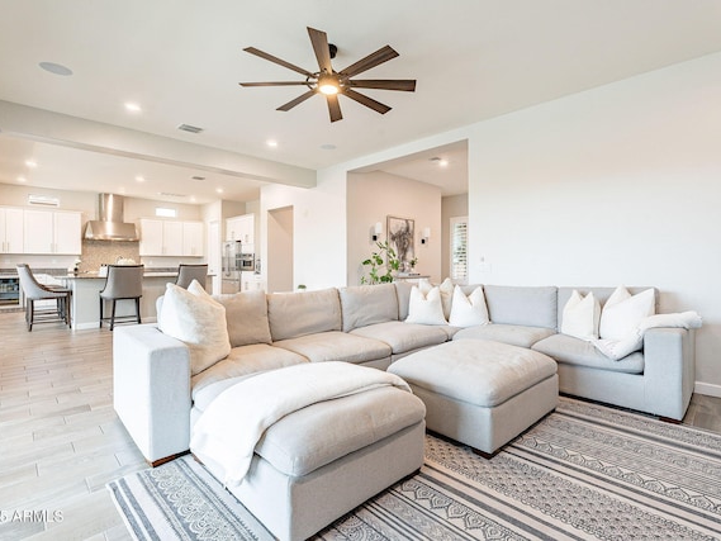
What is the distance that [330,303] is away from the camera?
3541 millimetres

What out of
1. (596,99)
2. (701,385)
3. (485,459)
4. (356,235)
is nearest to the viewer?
(485,459)

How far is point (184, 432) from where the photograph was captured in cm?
211

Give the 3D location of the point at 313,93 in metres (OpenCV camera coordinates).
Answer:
(-0.37, -1.41, 2.98)

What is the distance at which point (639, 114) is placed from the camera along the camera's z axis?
3.27 metres

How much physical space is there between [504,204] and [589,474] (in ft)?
9.95

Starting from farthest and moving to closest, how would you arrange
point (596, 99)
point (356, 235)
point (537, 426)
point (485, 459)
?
point (356, 235) > point (596, 99) > point (537, 426) > point (485, 459)

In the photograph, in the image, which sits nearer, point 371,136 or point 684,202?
point 684,202

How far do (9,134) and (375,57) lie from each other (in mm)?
4141

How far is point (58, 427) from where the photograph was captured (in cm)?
254

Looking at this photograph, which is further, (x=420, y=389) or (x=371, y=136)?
(x=371, y=136)

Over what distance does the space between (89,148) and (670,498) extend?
6073 mm

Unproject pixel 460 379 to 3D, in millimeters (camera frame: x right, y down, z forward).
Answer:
(598, 645, 2179)

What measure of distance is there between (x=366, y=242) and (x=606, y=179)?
145 inches

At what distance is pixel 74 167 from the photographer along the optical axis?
6.88 metres

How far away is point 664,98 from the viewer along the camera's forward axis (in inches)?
123

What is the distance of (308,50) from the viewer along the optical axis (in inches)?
118

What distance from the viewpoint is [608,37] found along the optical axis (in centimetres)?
268

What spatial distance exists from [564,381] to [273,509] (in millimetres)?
2464

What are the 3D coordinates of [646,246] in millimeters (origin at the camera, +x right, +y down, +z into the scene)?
(2585, -218, 3231)

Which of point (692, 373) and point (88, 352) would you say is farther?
point (88, 352)

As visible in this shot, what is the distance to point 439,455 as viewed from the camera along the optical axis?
208 cm

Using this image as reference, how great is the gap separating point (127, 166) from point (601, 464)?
7.72 metres
